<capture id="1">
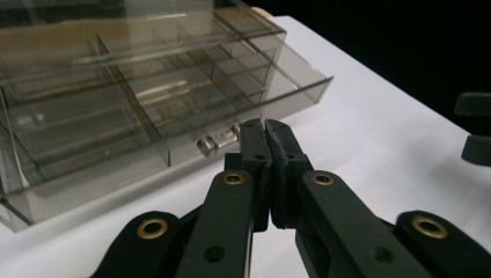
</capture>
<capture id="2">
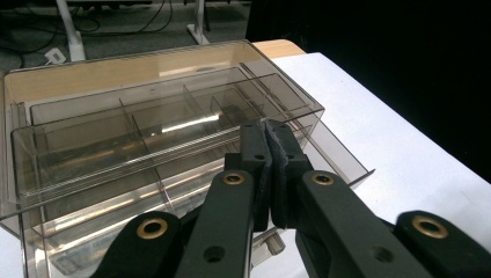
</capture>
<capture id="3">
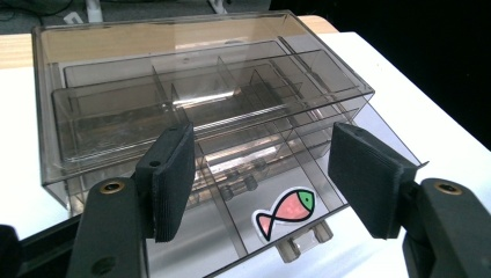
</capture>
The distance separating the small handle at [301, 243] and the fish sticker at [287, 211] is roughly 0.023 meters.
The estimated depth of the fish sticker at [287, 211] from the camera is 0.160 meters.
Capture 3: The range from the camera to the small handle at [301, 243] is 0.142 meters.
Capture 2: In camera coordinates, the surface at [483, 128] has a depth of 0.758 meters.
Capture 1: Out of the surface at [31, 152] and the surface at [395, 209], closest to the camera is the surface at [31, 152].
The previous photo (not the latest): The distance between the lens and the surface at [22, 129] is 0.161 meters.
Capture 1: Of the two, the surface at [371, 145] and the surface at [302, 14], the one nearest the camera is the surface at [371, 145].
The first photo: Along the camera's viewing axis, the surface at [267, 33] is 0.228 meters out.
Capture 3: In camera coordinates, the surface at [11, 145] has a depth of 0.227 meters.
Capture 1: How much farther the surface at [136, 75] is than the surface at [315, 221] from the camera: 0.114 meters.
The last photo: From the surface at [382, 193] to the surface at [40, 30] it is 0.230 meters.
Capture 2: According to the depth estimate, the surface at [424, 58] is 0.857 meters from the camera.
